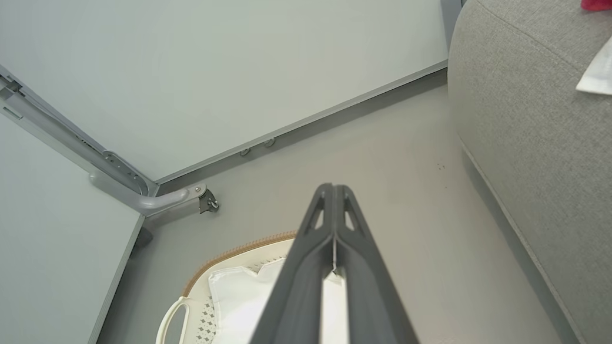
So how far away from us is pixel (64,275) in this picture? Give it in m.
0.620 m
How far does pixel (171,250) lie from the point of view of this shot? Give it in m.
0.816 m
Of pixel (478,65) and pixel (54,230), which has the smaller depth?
pixel (478,65)
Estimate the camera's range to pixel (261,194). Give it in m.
0.787 m
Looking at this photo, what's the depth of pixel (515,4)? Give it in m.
0.274 m
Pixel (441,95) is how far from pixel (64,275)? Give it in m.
0.947 m
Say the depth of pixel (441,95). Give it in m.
0.711 m
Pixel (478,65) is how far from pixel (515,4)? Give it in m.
0.067 m
